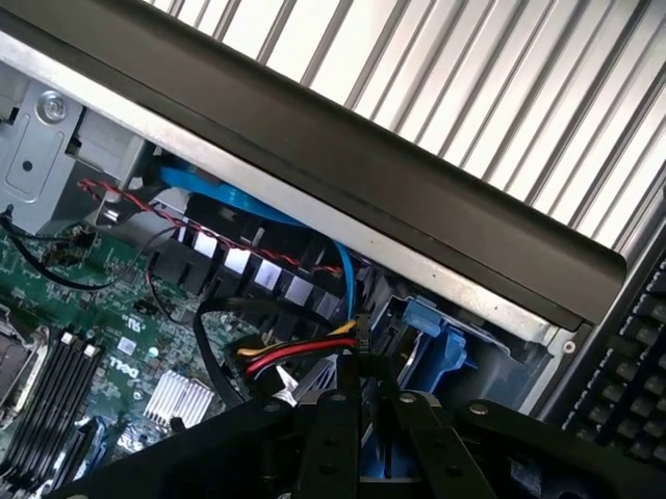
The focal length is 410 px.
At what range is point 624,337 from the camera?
1.004ft

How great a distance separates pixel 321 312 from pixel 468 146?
185 millimetres

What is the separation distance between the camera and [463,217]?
16.0 centimetres

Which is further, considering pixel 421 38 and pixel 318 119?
pixel 421 38

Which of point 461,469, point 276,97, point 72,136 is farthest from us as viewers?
point 72,136

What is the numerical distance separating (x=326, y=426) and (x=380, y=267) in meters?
0.105

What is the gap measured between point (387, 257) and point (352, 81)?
213 millimetres

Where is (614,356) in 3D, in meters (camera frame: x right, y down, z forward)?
(0.214, 0.078, 0.307)

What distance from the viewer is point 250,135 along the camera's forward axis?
0.160m

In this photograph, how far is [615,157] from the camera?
31.8 cm

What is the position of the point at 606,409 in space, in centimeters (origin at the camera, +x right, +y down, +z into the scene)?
(20.4, 11.6, 30.2)

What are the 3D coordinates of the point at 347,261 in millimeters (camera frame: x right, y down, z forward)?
(8, 4, 218)

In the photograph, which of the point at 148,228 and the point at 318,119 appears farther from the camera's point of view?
the point at 148,228

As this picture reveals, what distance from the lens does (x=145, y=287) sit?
1.084ft

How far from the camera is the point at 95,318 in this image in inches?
13.19

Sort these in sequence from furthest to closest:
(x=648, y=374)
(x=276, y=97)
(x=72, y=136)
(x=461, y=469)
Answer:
(x=648, y=374), (x=72, y=136), (x=276, y=97), (x=461, y=469)

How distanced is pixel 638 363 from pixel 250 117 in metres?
0.323

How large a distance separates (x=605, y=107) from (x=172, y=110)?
0.320 metres

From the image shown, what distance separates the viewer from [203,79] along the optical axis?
159mm

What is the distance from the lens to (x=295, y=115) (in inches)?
6.28

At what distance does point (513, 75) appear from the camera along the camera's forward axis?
31.7 centimetres

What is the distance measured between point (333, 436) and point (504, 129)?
1.001 feet

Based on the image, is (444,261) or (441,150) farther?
(441,150)
